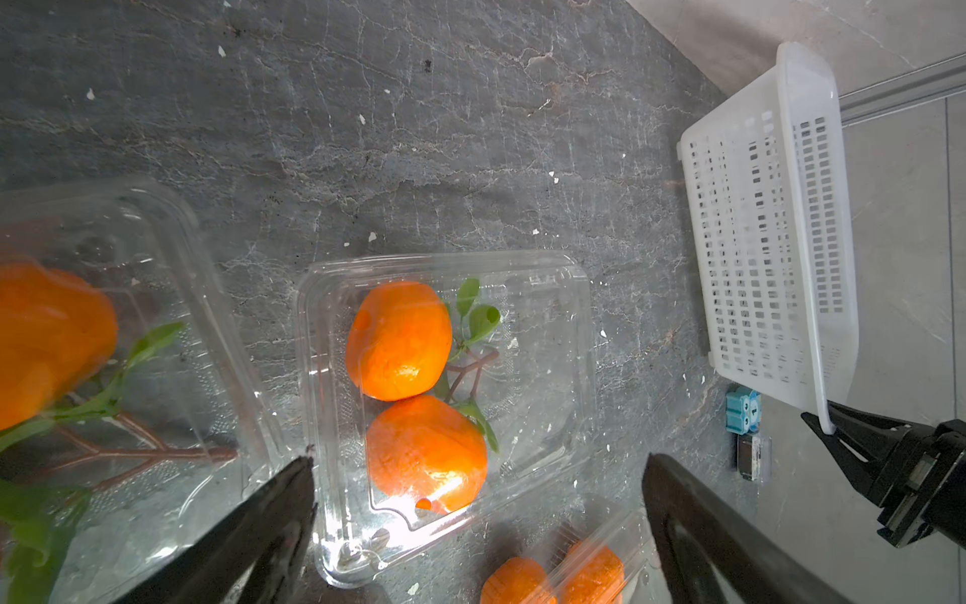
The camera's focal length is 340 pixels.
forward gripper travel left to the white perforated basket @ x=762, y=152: 291 mm.
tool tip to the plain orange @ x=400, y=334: 86 mm.
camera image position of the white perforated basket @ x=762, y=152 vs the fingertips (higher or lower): Higher.
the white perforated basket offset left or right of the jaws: Right by 277 mm.
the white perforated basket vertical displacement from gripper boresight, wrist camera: Up by 50 mm.
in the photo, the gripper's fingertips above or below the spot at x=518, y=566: Above.
